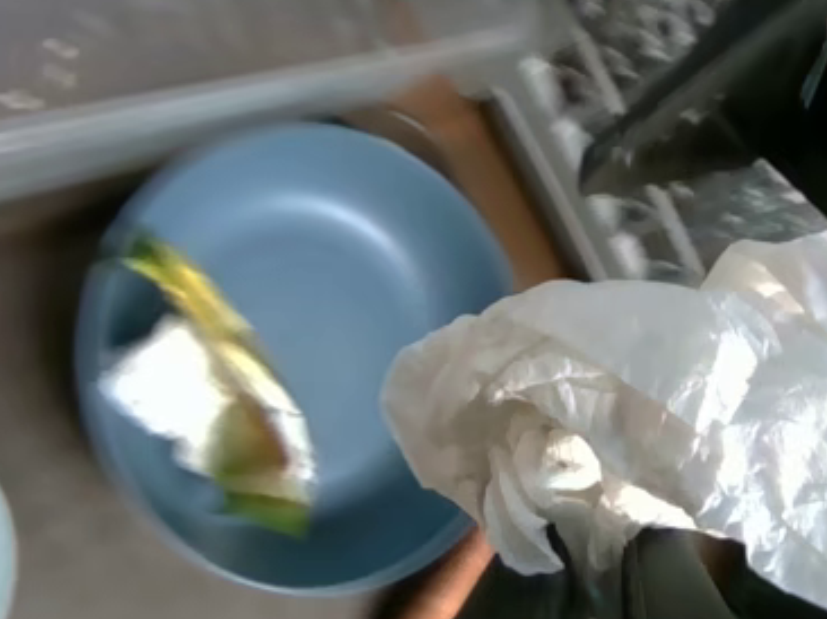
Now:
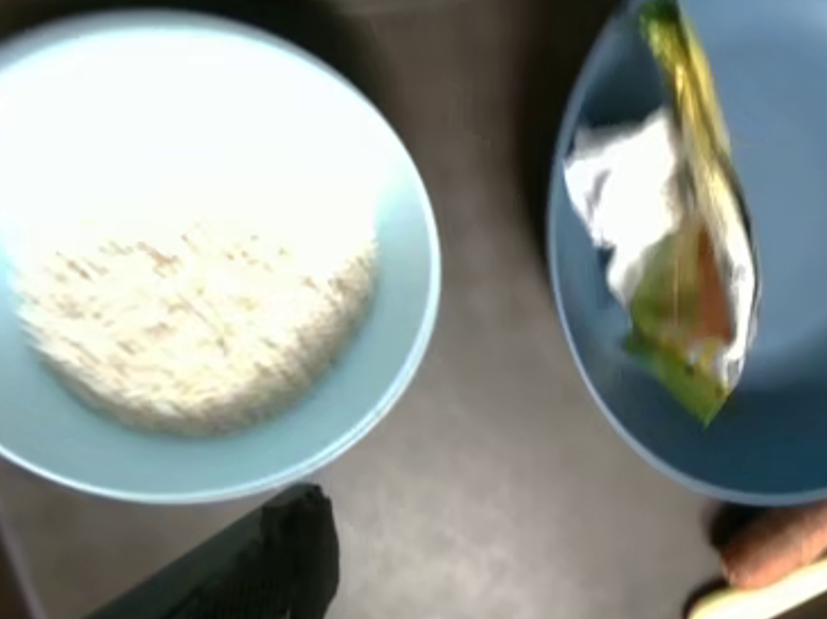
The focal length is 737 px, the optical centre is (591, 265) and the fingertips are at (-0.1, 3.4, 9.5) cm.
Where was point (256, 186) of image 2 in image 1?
out of view
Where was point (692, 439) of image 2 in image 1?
[301, 557]
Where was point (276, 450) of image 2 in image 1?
out of view
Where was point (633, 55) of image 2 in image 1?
[134, 283]
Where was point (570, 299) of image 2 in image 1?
[148, 490]
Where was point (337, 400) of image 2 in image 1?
out of view
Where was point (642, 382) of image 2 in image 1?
[247, 532]
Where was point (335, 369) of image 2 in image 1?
out of view
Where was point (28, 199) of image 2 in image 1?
out of view
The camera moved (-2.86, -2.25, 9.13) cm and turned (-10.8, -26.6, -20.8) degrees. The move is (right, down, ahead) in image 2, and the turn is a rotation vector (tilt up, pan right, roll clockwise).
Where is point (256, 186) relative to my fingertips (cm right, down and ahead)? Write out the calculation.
Same point in image 1: out of view, so can't triangulate
Estimated depth ≈ 21.5 cm
Right of the camera = (x − centre x) × depth ÷ focal length = (256 − 591) × 21.5 ÷ 737 = -9.8 cm
Down from the camera = (y − centre y) × depth ÷ focal length = (186 − 265) × 21.5 ÷ 737 = -2.3 cm
From the fingertips = (right, down, depth) − fingertips = (-9.8, -2.3, 21.5) − (-0.1, 3.4, 9.5) = (-9.7, -5.7, 12.0) cm
Between the fingers? no
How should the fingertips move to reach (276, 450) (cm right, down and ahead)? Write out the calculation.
Same point in image 1: out of view, so can't triangulate
Estimated depth ≈ 20.4 cm
Right of the camera = (x − centre x) × depth ÷ focal length = (276 − 591) × 20.4 ÷ 737 = -8.7 cm
Down from the camera = (y − centre y) × depth ÷ focal length = (450 − 265) × 20.4 ÷ 737 = 5.1 cm
From the fingertips = (right, down, depth) − fingertips = (-8.7, 5.1, 20.4) − (-0.1, 3.4, 9.5) = (-8.6, 1.7, 10.9) cm
Between the fingers? no
